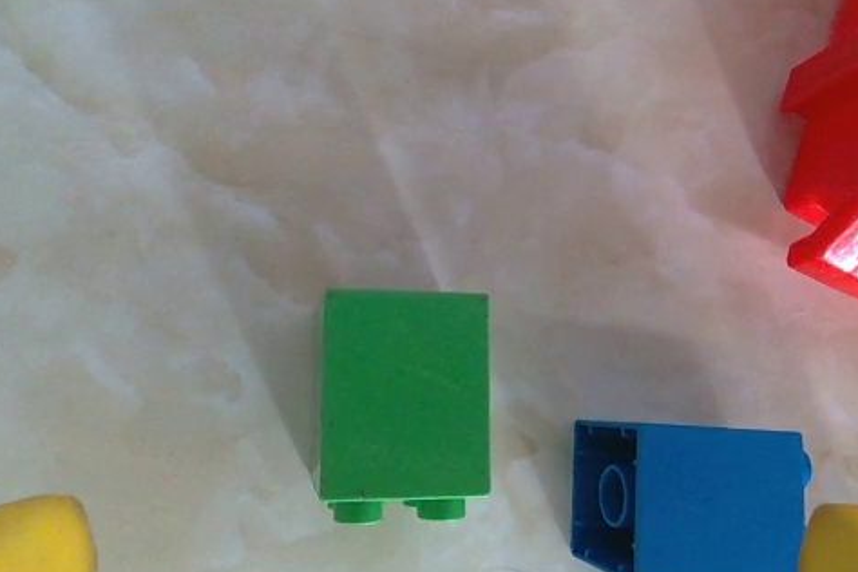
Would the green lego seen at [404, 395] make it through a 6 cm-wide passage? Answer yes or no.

yes

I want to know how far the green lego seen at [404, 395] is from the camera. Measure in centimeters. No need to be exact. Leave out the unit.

13

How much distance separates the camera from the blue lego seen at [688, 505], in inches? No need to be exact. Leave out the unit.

6

